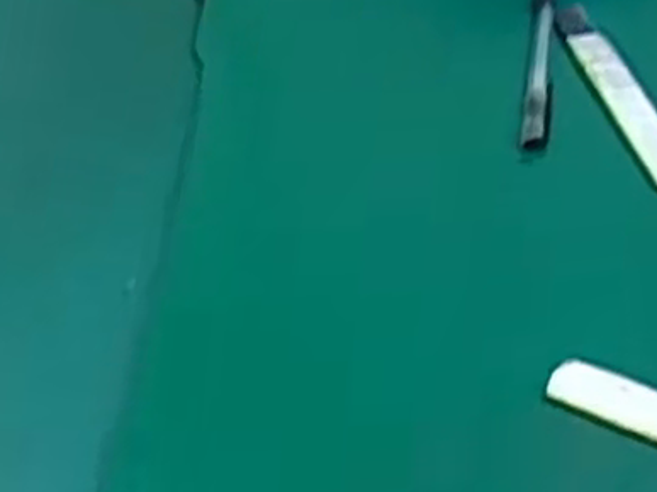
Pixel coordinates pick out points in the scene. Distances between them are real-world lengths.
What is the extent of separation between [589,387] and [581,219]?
0.108 metres

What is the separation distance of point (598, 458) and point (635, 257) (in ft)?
0.404

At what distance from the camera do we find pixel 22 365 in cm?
51.2

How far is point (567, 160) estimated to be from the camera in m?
0.610

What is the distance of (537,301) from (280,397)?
0.399ft

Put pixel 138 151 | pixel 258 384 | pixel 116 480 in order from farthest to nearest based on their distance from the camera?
1. pixel 138 151
2. pixel 258 384
3. pixel 116 480

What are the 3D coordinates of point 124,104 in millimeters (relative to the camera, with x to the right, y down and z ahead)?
(-99, -68, 632)

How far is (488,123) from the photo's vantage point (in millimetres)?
627

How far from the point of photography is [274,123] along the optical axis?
24.53 inches

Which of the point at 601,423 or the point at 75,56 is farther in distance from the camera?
the point at 75,56

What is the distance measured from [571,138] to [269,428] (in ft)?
0.711

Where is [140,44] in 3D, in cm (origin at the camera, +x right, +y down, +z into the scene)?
(-9.6, -10.2, 66.5)

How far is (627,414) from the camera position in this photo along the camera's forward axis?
0.501 m

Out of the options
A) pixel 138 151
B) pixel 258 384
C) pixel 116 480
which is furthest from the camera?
pixel 138 151

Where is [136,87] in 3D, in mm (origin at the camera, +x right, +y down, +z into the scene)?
(-94, -77, 640)

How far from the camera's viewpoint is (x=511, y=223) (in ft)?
1.915

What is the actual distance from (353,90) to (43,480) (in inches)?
10.43

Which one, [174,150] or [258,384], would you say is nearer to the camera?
[258,384]

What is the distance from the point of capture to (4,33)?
0.666 metres

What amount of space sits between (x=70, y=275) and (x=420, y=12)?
0.261 metres

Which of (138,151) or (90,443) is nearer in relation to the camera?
(90,443)

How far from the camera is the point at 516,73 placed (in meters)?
0.655

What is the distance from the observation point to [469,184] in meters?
0.601
